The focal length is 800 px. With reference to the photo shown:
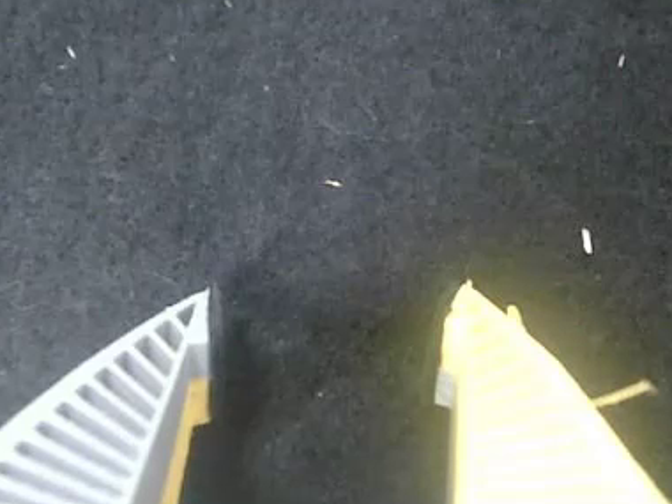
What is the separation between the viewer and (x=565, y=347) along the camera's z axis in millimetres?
134

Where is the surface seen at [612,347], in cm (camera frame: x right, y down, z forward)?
(4.5, 1.5, 13.5)

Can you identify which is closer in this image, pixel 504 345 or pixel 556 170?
pixel 504 345

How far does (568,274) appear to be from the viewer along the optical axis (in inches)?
5.27

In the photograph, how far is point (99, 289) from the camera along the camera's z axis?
124 mm

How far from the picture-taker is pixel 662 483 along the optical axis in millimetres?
137

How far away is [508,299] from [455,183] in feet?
0.07

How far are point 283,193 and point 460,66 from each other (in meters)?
0.04

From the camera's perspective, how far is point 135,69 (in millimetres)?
123

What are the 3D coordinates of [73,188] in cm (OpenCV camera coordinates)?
(-4.1, -1.0, 12.3)

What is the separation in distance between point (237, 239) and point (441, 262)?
0.108 feet

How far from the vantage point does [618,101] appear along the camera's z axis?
0.440ft

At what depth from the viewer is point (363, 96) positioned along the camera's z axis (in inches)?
5.05

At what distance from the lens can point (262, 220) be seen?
4.99 inches

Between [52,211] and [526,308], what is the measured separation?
77mm

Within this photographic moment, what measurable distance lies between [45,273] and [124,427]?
0.05m

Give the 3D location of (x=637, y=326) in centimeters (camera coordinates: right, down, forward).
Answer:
(4.9, 1.2, 13.6)

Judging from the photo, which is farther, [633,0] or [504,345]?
[633,0]

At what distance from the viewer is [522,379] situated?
0.345ft
